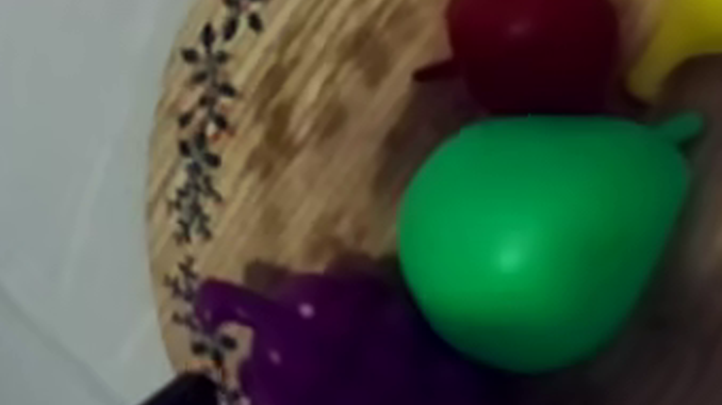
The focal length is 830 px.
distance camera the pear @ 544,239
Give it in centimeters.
~19.5 cm.
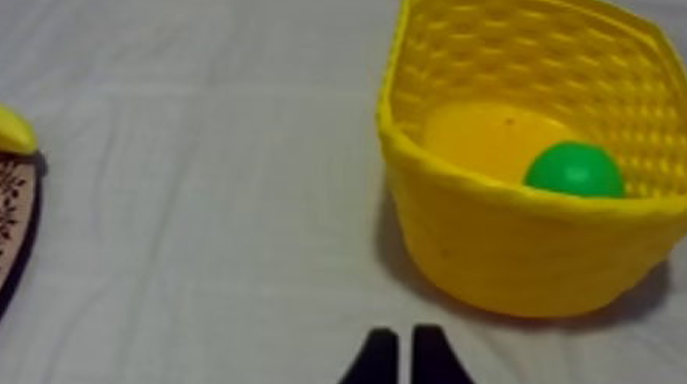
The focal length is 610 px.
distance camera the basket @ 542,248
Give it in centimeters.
~25.3 cm.
